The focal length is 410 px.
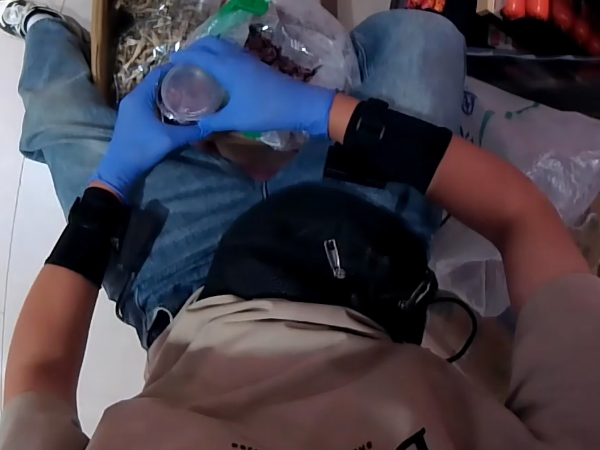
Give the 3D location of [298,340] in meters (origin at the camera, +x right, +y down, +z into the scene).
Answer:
(0.001, 0.099, 0.350)

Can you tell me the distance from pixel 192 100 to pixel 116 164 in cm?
12.3

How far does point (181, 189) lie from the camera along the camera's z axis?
1.602 feet

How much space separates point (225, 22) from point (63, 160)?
0.29 meters

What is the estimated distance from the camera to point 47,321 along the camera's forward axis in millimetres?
336

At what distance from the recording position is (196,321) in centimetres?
39.6

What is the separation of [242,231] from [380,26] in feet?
1.27

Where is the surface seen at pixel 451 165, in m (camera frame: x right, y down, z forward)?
(0.144, -0.055, 0.365)

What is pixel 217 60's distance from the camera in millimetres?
410

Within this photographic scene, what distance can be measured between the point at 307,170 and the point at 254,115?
11.7cm

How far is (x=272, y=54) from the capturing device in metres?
0.58

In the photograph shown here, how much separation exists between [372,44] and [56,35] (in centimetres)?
61.4

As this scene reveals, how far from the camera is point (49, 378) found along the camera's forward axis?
317mm

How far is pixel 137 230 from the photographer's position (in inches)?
17.44

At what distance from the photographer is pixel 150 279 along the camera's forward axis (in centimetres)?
45.3

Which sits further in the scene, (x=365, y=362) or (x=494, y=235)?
(x=494, y=235)

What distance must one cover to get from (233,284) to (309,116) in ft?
0.59

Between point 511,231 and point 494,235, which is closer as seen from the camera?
point 511,231

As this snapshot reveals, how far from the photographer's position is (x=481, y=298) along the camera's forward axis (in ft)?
1.89

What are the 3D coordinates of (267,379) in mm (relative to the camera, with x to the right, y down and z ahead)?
(-24, 132, 337)
